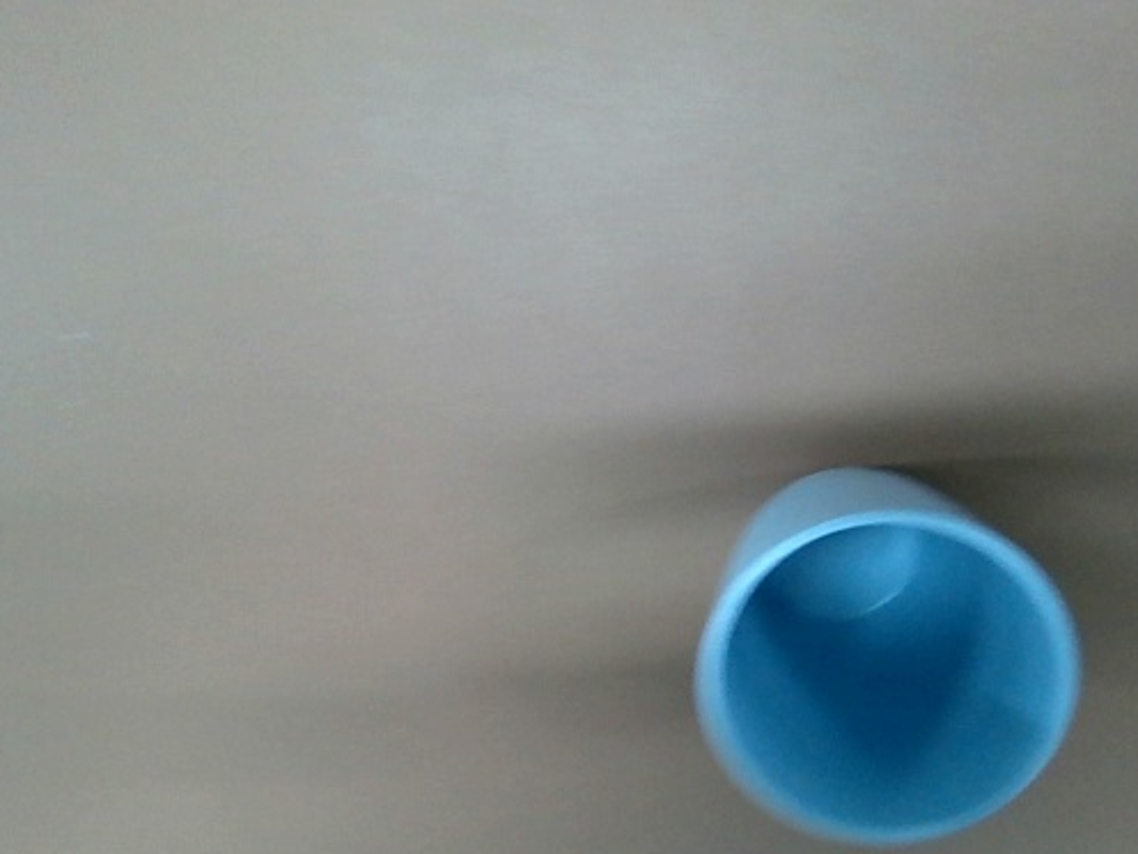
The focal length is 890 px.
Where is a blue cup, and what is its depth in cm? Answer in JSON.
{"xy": [889, 657], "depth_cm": 26.7}
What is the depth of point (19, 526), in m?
0.332
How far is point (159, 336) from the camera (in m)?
0.302
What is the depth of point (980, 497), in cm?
27.8
